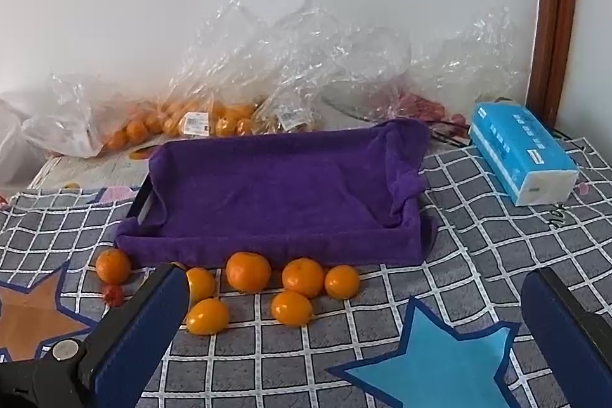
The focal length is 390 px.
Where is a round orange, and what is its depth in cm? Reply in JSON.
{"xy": [304, 275], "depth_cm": 34.7}
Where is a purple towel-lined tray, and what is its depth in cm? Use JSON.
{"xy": [335, 198], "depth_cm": 47.0}
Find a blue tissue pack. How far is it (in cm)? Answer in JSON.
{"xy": [536, 172], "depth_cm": 41.4}
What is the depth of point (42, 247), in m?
0.385
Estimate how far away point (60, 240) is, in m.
0.399
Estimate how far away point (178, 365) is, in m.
0.278
